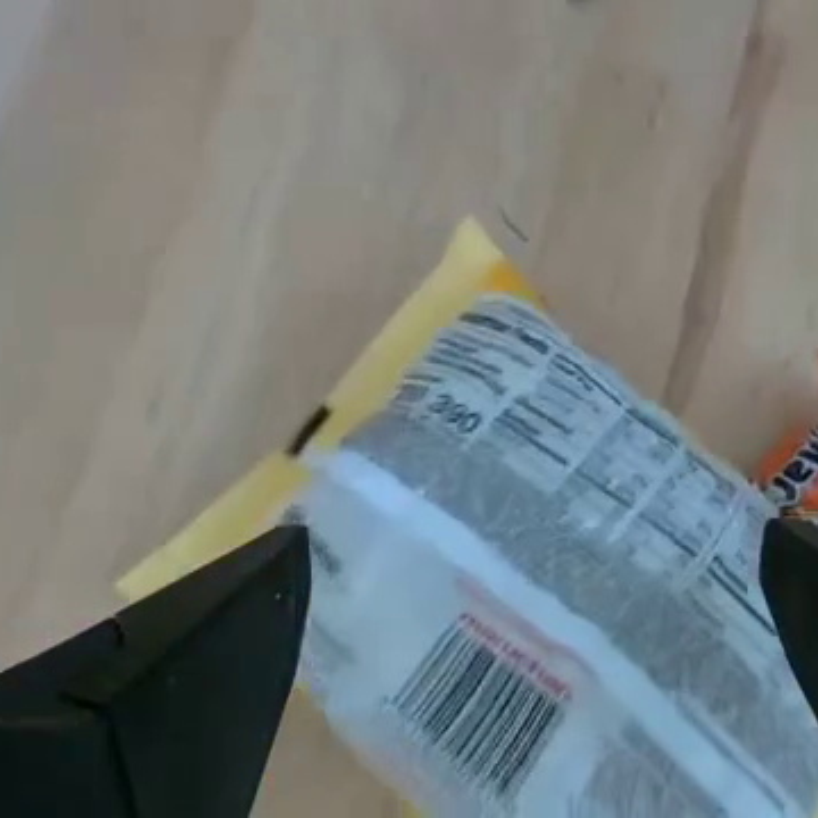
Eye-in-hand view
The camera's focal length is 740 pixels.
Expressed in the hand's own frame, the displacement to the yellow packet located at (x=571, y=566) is one centimetre to the right, two centimetres down and three centimetres forward.
